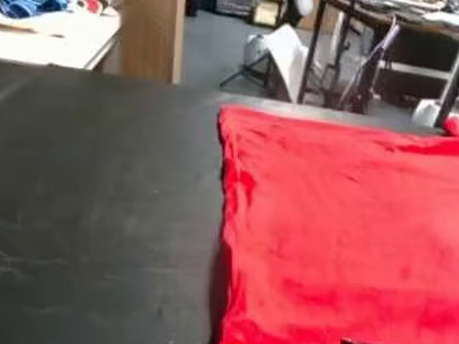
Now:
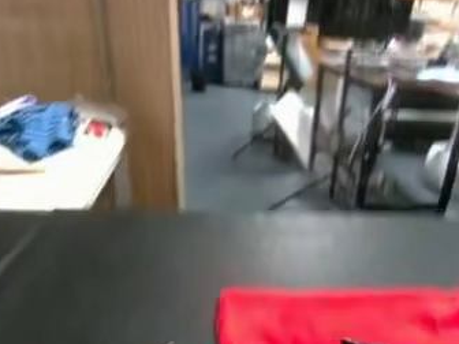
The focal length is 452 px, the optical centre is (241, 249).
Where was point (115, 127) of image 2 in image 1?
[110, 7]
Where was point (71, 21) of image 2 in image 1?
out of view
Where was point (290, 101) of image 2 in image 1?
[286, 33]
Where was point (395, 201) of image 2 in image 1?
hidden
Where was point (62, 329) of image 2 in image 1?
[58, 164]
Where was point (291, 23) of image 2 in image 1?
out of view
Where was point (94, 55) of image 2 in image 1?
out of view
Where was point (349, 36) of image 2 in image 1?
out of view
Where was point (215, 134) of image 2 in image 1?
[203, 60]
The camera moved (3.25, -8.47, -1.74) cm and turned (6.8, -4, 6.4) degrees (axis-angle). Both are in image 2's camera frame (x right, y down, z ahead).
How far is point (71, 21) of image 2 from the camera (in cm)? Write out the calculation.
Same point in image 1: out of view, so can't triangulate
Depth ~ 122.2 cm
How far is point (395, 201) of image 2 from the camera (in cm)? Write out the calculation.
Same point in image 1: hidden, so can't triangulate
Depth ~ 271.9 cm
